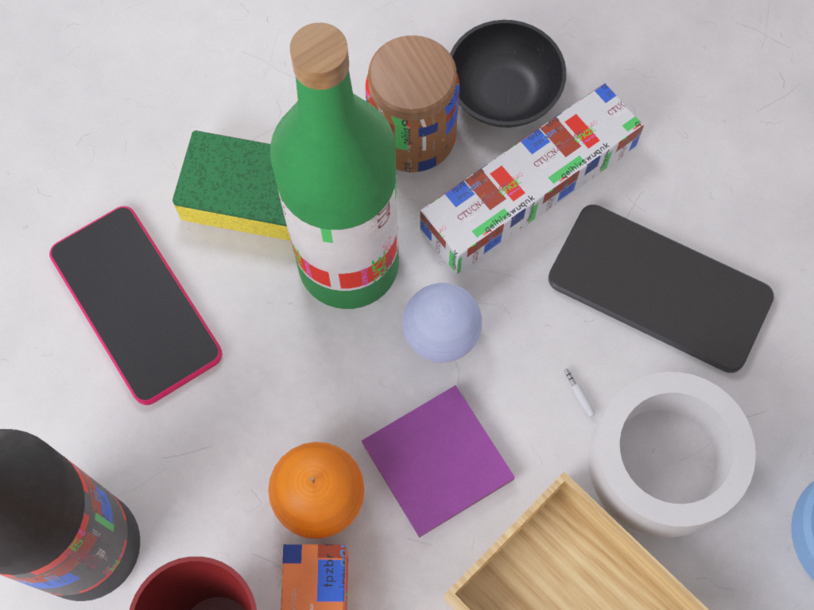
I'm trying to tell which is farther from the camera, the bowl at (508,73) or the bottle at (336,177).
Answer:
The bowl
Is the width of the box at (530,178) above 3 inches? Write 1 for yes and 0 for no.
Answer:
0
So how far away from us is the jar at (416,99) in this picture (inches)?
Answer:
33.1 inches
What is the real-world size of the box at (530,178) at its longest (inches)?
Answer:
7.0 inches
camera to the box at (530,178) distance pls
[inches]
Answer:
34.8 inches
